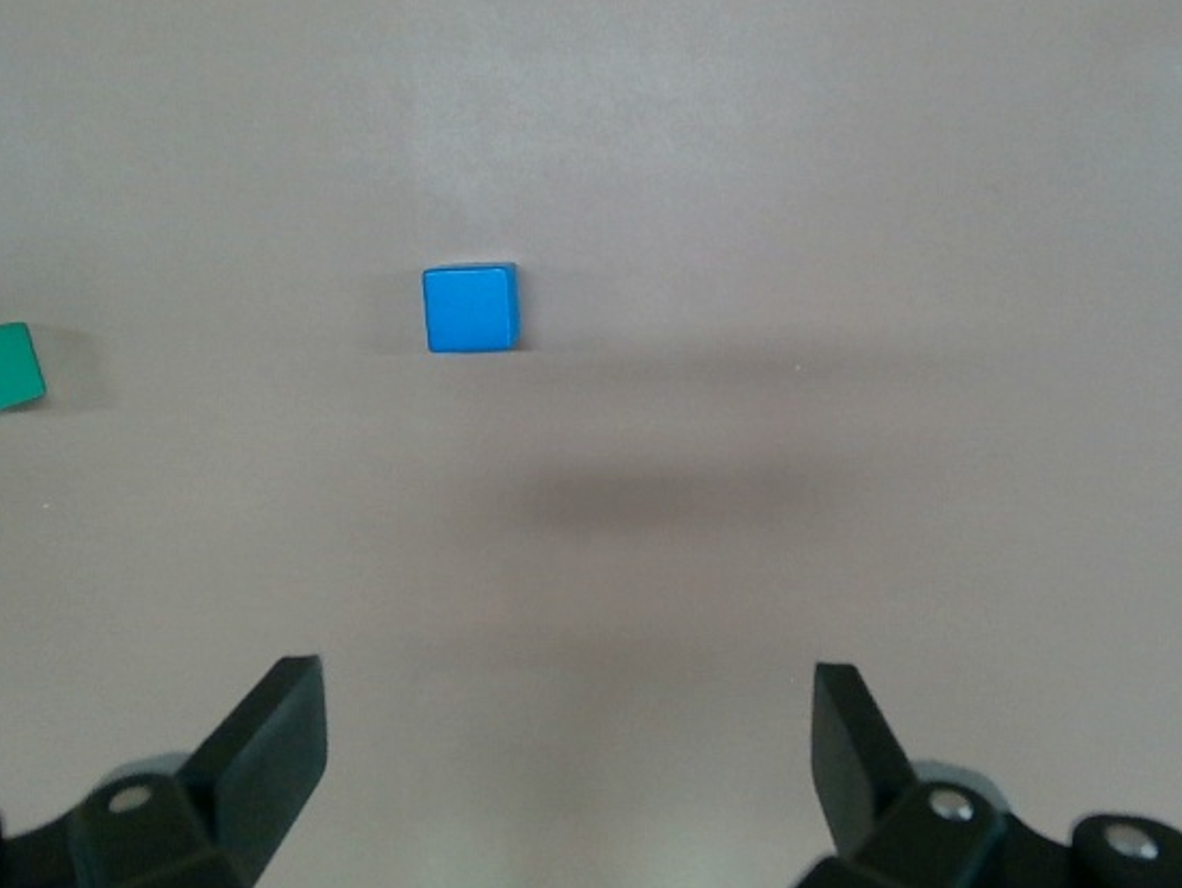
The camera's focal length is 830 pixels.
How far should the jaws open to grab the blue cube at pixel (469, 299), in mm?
Roughly 54 millimeters

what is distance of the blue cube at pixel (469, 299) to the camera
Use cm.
Roughly 49.0 centimeters

